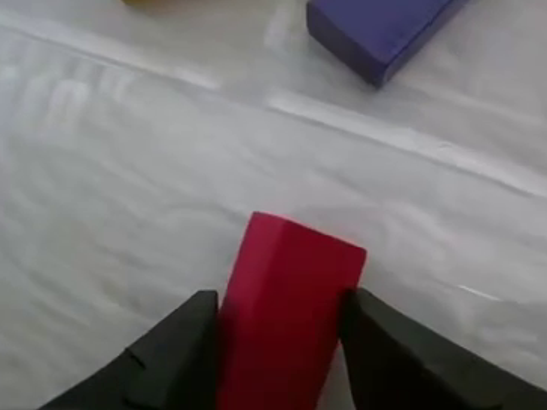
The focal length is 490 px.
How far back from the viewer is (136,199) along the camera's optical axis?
0.122 m

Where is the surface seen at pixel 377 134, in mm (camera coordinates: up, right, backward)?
(16, 24, -118)

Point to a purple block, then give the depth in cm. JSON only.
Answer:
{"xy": [398, 12], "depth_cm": 10.5}

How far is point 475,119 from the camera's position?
11.6 centimetres

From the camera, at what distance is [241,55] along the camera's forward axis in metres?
0.123

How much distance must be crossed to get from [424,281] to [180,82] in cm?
7.6

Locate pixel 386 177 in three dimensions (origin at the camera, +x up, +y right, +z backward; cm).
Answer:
(0.6, 2.6, -11.7)

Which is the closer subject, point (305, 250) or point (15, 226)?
point (305, 250)

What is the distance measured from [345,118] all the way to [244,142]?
0.025 metres

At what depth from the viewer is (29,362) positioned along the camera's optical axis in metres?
0.121

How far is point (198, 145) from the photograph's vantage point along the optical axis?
122 millimetres

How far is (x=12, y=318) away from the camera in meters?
0.122

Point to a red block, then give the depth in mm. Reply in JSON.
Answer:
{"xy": [294, 260], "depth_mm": 97}

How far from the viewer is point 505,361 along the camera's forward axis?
0.361ft

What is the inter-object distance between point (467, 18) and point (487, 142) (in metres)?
0.029

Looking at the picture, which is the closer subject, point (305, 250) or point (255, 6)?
point (305, 250)

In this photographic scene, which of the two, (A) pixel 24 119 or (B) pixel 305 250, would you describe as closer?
(B) pixel 305 250

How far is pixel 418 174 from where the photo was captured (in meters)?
0.116

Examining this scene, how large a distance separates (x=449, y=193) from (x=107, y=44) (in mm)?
93
